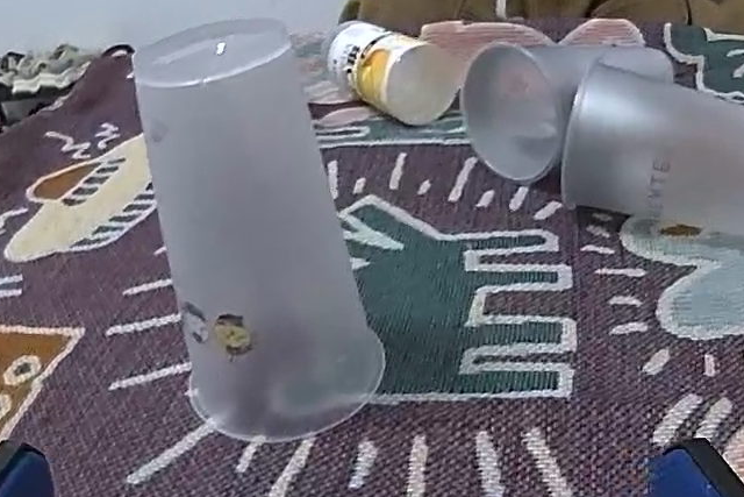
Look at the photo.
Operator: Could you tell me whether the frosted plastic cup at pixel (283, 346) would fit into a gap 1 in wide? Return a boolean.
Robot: false
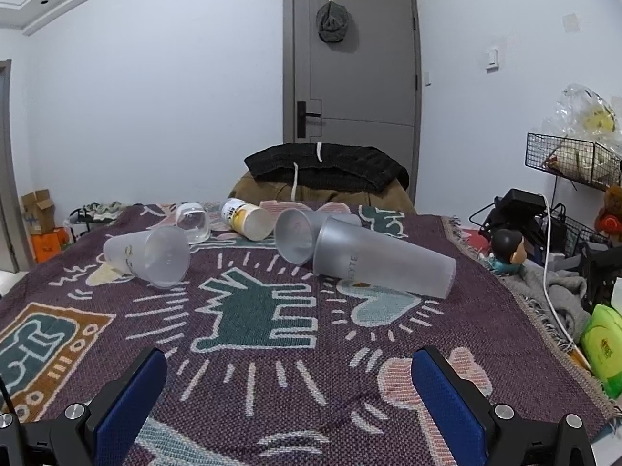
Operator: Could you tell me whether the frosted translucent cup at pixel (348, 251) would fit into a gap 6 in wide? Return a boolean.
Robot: true
